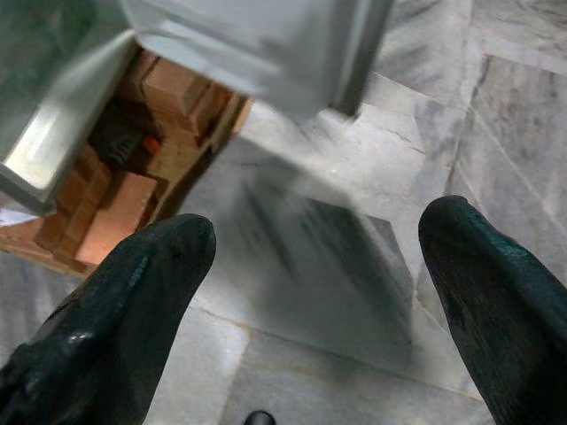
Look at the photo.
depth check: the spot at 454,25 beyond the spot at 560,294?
yes

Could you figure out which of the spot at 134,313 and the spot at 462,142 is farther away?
the spot at 462,142

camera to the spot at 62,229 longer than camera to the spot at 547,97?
no

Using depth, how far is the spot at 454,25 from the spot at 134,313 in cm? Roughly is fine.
129 cm

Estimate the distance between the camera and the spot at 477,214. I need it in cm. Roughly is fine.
8 cm

